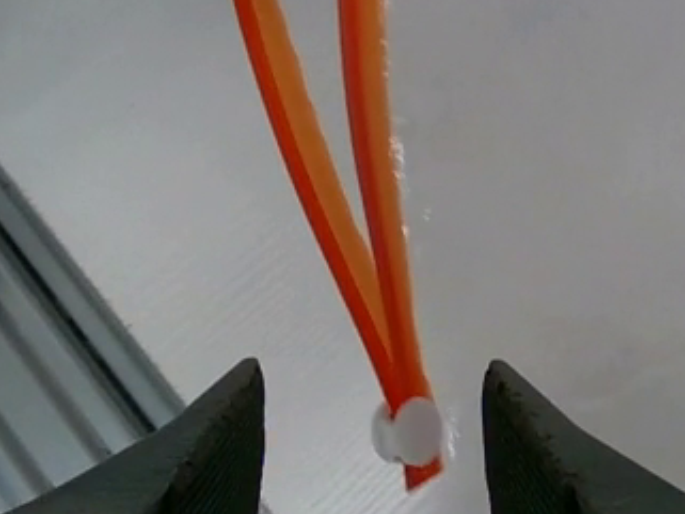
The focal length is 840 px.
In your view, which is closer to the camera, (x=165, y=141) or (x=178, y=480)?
(x=178, y=480)

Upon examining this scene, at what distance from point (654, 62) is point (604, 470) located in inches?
12.27

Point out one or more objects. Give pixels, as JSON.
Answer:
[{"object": "white slider", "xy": [406, 431]}]

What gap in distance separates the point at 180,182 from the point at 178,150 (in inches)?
0.62

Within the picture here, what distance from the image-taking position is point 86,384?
1.231ft

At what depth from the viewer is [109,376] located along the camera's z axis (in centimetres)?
37.4

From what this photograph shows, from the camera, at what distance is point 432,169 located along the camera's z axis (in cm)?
36.9

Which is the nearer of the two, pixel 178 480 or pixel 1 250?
pixel 178 480

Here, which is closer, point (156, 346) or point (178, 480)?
point (178, 480)

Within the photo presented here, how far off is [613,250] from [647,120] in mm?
60

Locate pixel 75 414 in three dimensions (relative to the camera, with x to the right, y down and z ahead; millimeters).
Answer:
(-123, 70, 373)

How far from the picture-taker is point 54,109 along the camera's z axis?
0.411 meters

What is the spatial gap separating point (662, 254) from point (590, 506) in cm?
28.9

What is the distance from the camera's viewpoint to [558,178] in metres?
0.358

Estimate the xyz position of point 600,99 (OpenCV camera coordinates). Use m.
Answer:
(0.111, -0.070, 0.363)

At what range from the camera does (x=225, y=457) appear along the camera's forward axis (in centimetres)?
11.2

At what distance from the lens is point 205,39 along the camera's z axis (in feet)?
1.326

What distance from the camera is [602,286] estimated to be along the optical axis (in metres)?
0.344
